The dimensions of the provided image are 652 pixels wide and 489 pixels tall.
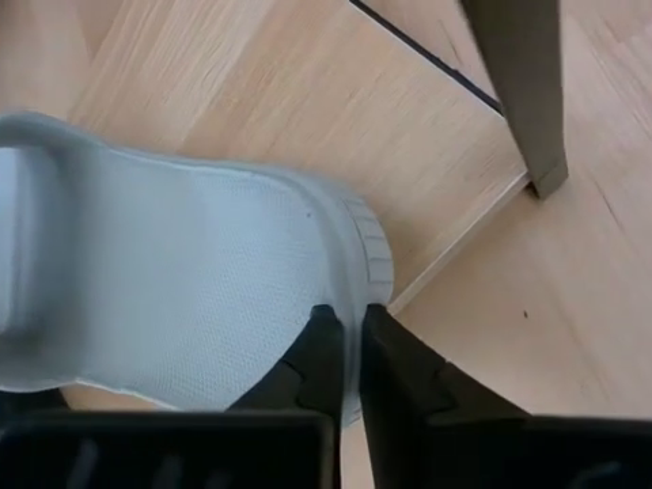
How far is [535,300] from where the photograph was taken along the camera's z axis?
0.16 meters

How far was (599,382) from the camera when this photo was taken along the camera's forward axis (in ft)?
0.48

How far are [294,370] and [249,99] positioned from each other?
13.6cm

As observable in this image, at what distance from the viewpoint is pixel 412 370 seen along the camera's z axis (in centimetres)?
7.1

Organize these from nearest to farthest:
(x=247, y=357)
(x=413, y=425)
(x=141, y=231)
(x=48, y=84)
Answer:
(x=413, y=425)
(x=247, y=357)
(x=141, y=231)
(x=48, y=84)

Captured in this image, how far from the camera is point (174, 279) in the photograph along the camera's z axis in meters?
0.15

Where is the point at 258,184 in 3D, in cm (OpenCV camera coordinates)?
(-2.2, -1.9, 14.0)

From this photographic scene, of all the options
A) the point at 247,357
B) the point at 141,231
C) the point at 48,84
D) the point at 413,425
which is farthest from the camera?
the point at 48,84

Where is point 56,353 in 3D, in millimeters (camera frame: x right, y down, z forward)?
(-103, 42, 162)

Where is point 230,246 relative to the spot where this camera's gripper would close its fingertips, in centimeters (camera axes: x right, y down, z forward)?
(-3.8, -1.9, 3.4)

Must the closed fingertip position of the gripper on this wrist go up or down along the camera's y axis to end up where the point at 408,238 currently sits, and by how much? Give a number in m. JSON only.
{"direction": "up", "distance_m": 0.022}

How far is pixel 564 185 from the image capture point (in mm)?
155

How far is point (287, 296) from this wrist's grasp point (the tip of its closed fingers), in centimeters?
2.8

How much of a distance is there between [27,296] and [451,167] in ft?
0.54

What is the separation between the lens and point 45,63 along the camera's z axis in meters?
0.36

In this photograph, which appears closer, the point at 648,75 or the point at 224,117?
the point at 648,75

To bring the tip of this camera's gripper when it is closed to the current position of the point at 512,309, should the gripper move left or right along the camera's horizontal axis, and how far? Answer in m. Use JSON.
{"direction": "right", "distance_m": 0.062}

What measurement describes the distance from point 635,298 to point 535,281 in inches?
1.14

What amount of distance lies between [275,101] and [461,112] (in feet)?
0.24

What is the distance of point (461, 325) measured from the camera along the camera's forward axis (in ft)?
0.56

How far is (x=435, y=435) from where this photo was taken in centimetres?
5.4

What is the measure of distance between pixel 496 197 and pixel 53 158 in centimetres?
16.4

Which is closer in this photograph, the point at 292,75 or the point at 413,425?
the point at 413,425

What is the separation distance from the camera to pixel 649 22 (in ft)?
0.48

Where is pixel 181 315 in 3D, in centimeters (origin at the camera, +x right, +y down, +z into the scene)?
(-5.1, 2.5, 15.2)

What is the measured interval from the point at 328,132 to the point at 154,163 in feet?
0.22
